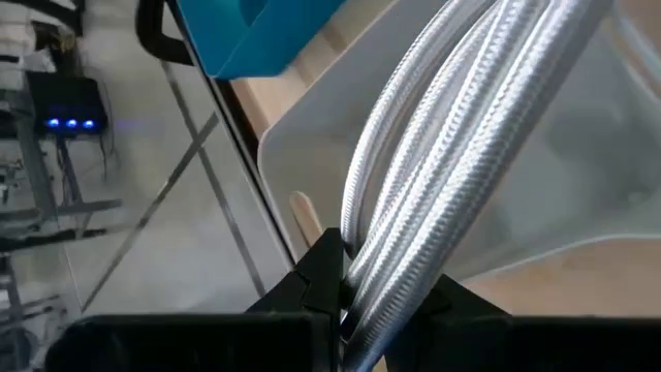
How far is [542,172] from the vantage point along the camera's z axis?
20.1cm

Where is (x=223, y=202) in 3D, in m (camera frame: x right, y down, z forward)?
(-0.651, 0.076, 1.995)

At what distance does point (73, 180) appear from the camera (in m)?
2.962

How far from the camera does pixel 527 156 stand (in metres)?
0.206

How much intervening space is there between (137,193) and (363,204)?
3.176 m

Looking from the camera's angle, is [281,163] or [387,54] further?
[281,163]

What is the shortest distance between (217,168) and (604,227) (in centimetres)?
200.7

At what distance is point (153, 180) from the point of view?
8.502ft

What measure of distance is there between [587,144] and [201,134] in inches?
83.78

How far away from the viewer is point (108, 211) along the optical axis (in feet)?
10.558

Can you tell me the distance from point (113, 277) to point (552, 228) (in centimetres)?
389.0

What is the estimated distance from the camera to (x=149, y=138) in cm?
254.9

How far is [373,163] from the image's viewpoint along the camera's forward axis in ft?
0.285

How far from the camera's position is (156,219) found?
8.615 feet

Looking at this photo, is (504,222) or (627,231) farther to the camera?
(504,222)

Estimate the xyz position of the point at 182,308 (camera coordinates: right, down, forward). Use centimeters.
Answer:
(-114.2, 90.4, 252.3)

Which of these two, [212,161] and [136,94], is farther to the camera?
[136,94]
